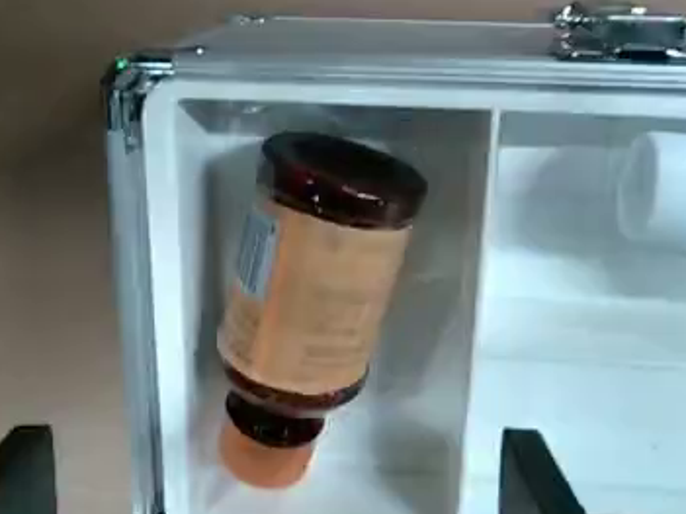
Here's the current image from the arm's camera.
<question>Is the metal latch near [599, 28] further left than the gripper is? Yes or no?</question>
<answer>No.</answer>
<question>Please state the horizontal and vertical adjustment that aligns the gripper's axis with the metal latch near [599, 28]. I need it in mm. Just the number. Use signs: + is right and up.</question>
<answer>71, 86</answer>
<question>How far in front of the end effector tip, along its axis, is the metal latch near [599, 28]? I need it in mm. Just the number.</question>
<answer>30</answer>
